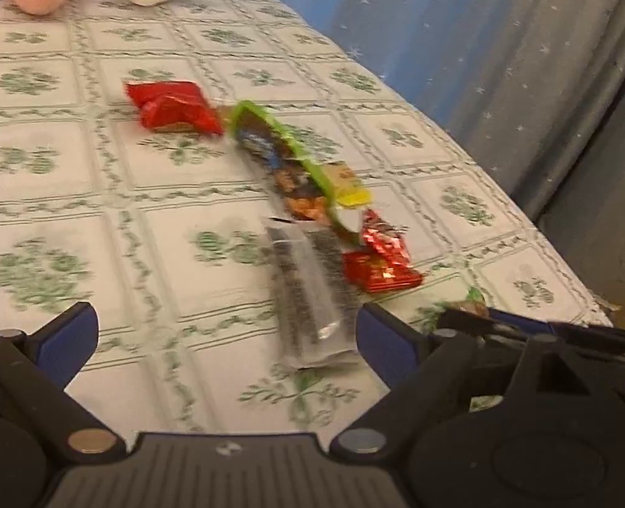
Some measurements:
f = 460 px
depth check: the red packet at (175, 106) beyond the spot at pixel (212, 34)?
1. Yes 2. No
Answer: 2.
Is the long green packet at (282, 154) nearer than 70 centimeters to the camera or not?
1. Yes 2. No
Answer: 1.
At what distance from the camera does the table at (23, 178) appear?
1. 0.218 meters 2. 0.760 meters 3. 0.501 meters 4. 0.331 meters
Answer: 1.
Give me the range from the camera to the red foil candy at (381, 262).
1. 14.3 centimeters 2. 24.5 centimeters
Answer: 2.
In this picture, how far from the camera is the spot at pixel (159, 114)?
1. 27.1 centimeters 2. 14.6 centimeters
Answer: 1.
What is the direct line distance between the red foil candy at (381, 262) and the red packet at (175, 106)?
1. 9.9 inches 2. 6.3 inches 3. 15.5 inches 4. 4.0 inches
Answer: 2.
